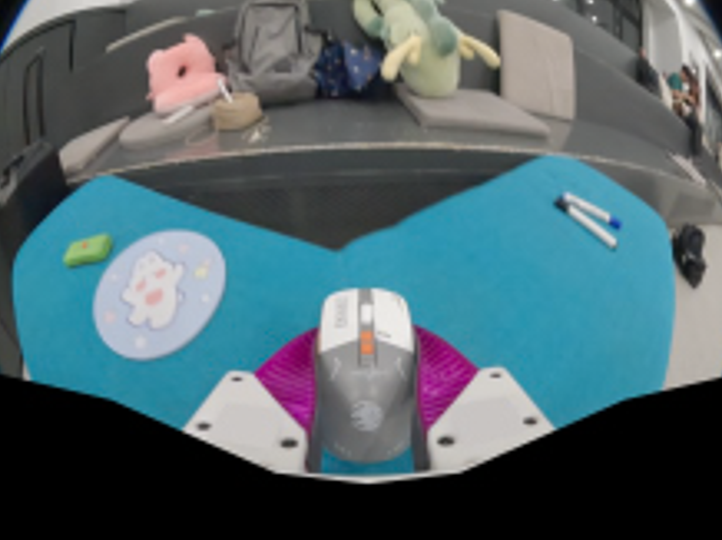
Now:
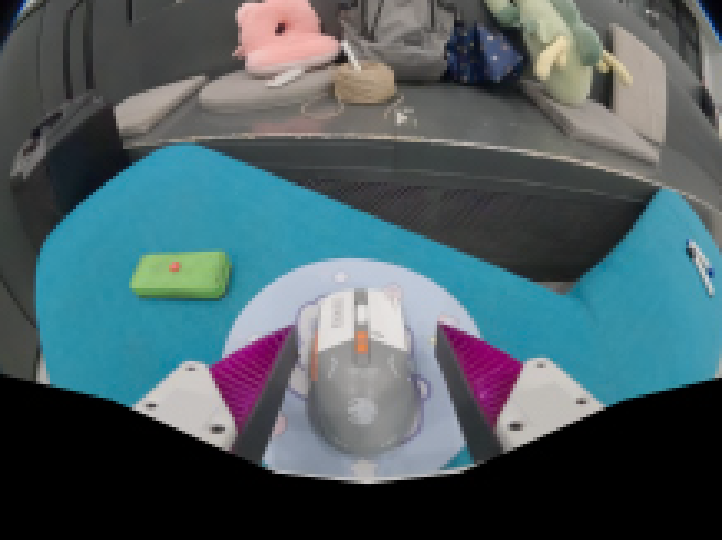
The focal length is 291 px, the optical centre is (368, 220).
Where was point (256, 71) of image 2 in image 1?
[160, 111]
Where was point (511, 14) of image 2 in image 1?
[376, 25]
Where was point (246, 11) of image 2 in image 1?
[154, 59]
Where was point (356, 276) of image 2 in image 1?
[170, 241]
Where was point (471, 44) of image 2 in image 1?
[337, 61]
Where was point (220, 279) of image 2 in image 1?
[104, 248]
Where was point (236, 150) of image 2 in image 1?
[135, 176]
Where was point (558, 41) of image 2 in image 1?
[409, 40]
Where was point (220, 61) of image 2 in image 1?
[140, 103]
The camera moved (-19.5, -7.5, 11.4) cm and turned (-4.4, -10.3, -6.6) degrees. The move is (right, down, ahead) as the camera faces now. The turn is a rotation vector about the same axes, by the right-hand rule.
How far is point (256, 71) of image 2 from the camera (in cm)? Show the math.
In image 1: (160, 111)
Lens distortion: too large to triangulate
Depth ≈ 69.0 cm
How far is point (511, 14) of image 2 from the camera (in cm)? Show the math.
In image 1: (376, 25)
Lens distortion: too large to triangulate
Depth ≈ 64.9 cm
